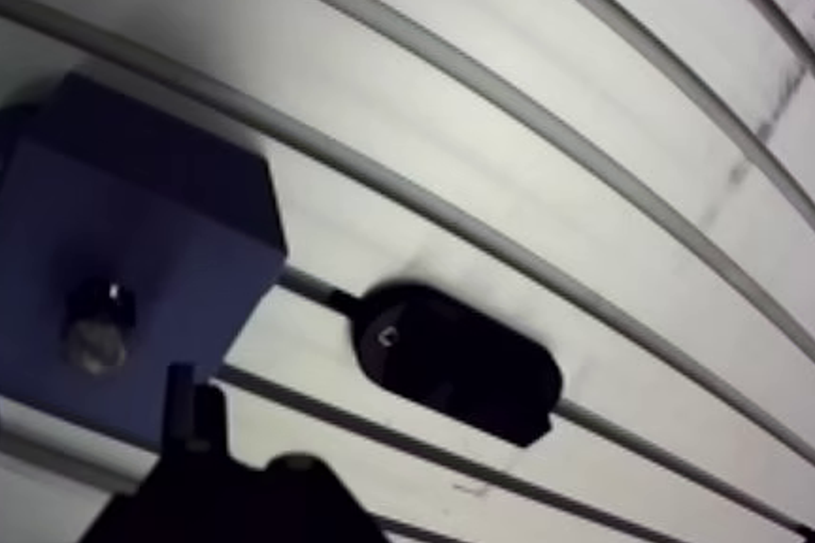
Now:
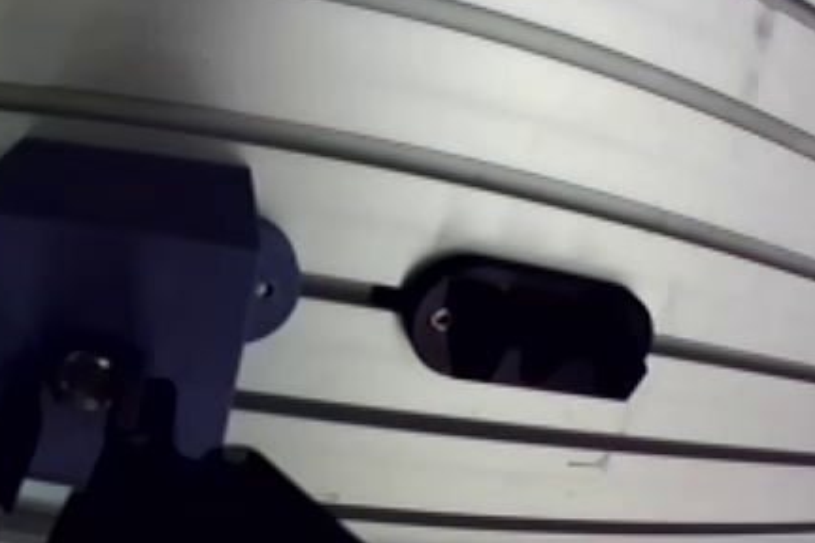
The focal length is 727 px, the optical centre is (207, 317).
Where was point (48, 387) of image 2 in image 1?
[55, 318]
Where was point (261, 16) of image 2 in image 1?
[323, 31]
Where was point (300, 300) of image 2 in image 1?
[274, 288]
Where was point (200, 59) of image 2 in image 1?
[257, 51]
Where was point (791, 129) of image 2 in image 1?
[729, 261]
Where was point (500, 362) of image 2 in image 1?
[434, 391]
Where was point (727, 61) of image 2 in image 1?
[696, 191]
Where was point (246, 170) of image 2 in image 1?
[264, 162]
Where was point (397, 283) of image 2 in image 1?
[358, 294]
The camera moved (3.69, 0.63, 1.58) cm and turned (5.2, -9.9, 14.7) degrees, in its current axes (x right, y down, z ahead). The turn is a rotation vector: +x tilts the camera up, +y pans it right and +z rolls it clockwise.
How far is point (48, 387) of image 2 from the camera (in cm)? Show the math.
In image 1: (55, 318)
Lens distortion: small
With the camera's turn undone = (55, 318) rotated by (-5.2, 9.9, -14.7) degrees = (194, 405)
Shift in x = 194 - 48 = 146 px
Pixels from centre = 194 - 207 = -13 px
Depth = (focal length * move right - pixels from centre * move ahead) / shift = (727 * 3.69 - (-13) * 1.58) / 146 = (2682.63 - (-20.54)) / 146 = 2703.17 / 146 = 18.5 cm
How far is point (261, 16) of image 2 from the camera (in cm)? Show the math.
In image 1: (323, 31)
Lens distortion: too large to triangulate
Estimated depth ≈ 20.5 cm
